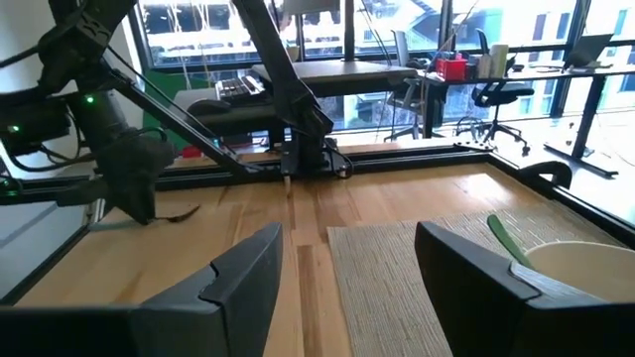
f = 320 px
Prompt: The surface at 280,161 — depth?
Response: Maybe 26.9 inches.

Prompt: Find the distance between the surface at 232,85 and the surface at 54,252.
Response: 34.7 inches or so.

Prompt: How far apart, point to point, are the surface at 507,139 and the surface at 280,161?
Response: Somewhere around 140.8 inches.

